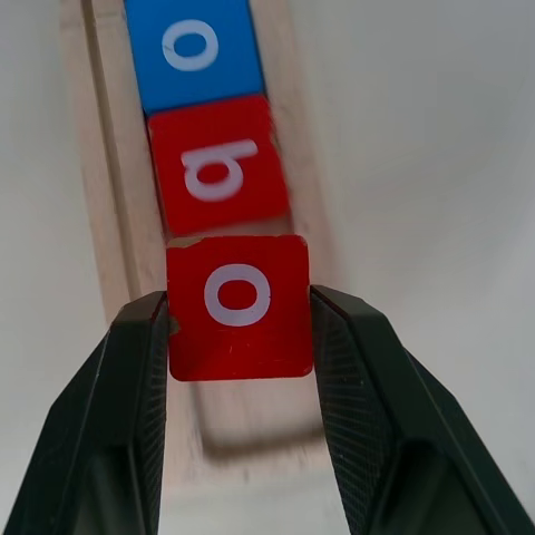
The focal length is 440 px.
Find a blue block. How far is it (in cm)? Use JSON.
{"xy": [202, 71], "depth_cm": 12.7}
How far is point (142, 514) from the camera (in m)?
0.065
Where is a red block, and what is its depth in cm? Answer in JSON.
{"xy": [239, 289], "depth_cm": 9.7}
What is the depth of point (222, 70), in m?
0.127
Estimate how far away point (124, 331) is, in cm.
7.5
